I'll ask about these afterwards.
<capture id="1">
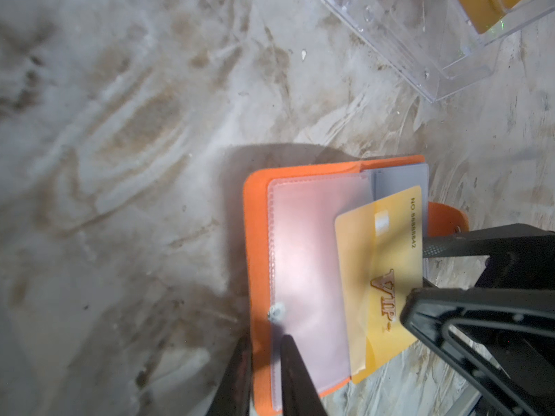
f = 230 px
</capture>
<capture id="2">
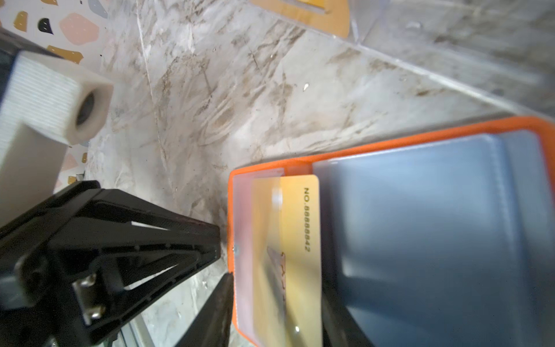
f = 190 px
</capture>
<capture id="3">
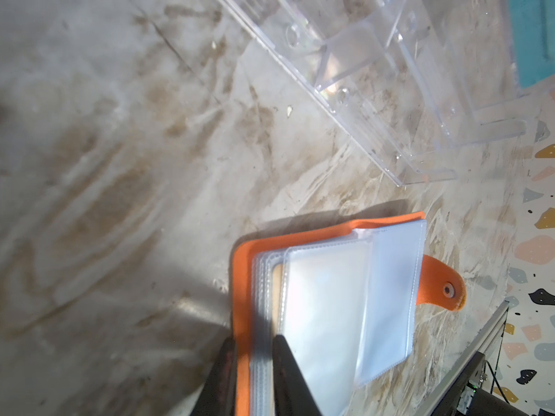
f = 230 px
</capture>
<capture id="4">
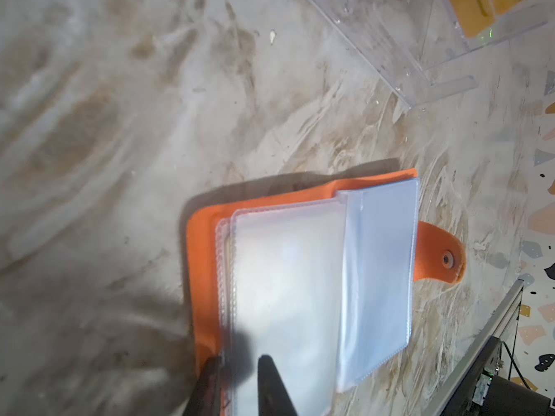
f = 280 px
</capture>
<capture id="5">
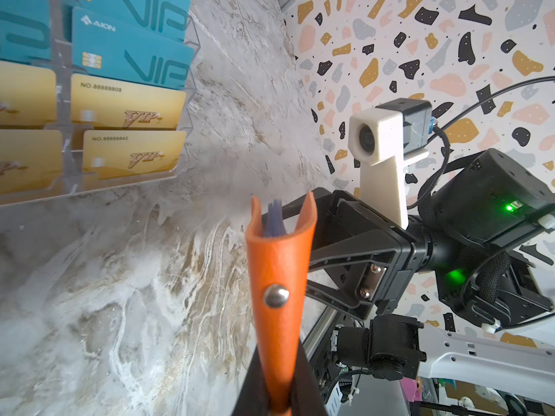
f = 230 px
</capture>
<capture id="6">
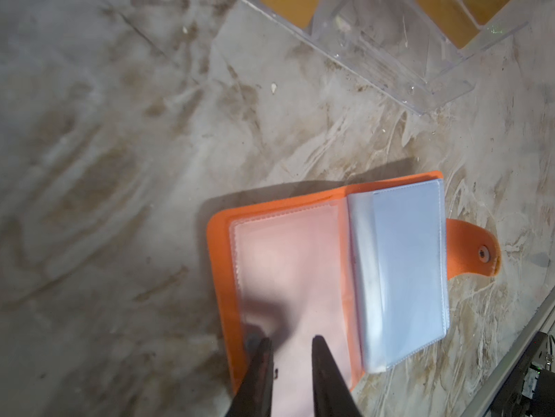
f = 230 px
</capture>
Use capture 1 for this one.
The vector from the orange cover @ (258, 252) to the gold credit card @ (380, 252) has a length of 2.5 in.
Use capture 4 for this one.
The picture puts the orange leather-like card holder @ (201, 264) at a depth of 3.3 in.
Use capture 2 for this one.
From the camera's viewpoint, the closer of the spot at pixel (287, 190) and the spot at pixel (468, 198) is the spot at pixel (468, 198).
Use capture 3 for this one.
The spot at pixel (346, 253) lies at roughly 4.5 in from the camera.
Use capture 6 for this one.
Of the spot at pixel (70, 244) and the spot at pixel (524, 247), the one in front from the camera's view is the spot at pixel (70, 244).
